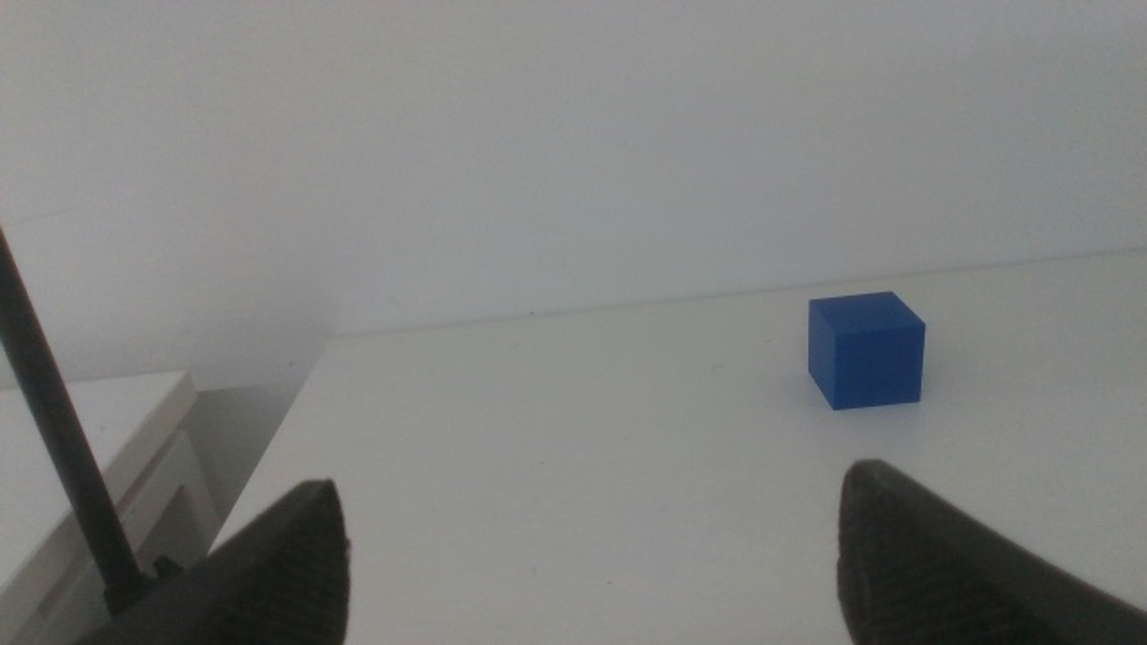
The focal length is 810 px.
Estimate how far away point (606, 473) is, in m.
0.448
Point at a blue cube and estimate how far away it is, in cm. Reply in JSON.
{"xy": [866, 350], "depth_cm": 46.1}
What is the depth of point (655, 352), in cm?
57.6
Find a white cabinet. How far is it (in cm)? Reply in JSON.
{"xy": [108, 447], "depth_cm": 52.3}
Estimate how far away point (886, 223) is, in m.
0.628
